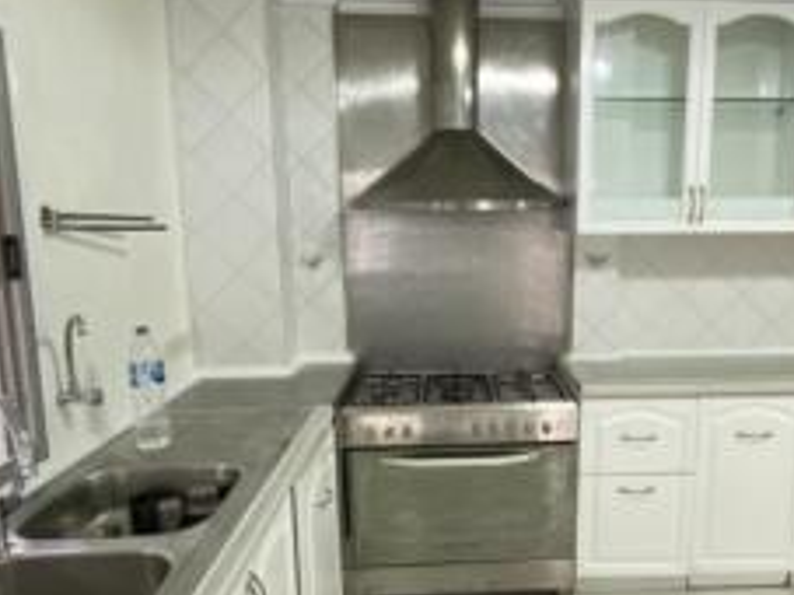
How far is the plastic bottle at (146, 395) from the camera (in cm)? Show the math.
Opposite edges: (145, 324), (152, 451)
True size ≈ 37.1 cm
Apparent size = sqrt((152 - 145)^2 + (451 - 324)^2) = 127 px
Focal length ≈ 740 px
Depth = focal length * true size / apparent size = 740 * 37.1 / 127 = 216.2 cm
